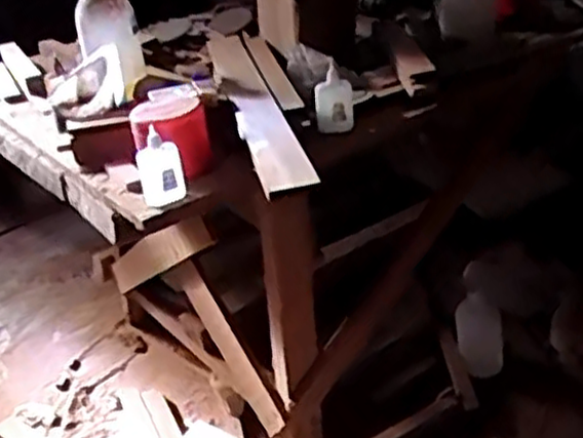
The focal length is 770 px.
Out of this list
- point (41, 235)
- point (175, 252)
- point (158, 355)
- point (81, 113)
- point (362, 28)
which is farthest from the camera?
point (41, 235)

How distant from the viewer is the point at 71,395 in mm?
1669

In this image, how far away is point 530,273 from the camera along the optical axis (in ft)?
5.812

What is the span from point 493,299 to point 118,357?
0.854 metres

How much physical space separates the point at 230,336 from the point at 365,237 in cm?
47.7

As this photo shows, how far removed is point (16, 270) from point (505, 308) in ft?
4.176

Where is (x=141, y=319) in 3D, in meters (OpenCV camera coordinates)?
(-0.361, 0.241, 1.857)

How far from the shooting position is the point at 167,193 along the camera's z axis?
95.6 centimetres

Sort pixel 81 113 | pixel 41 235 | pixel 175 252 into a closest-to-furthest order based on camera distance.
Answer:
pixel 81 113 → pixel 175 252 → pixel 41 235

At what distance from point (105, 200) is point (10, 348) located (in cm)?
99.9

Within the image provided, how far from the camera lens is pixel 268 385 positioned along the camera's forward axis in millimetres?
1363

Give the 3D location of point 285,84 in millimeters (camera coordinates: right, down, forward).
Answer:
(-9, -213, 1224)

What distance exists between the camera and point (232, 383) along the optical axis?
1.491m

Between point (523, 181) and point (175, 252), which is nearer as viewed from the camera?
point (175, 252)

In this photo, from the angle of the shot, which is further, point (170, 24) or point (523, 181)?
point (523, 181)

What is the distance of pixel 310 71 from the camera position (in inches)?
48.29

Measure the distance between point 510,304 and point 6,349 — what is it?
1.170 metres

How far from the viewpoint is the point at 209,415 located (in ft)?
5.185

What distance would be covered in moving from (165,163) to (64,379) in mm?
957

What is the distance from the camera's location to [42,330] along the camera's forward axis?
1.888 m

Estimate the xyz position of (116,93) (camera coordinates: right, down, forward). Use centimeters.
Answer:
(-26.9, -19.3, 119.5)

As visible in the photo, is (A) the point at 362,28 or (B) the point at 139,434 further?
(B) the point at 139,434

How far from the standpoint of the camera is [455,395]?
1517 mm
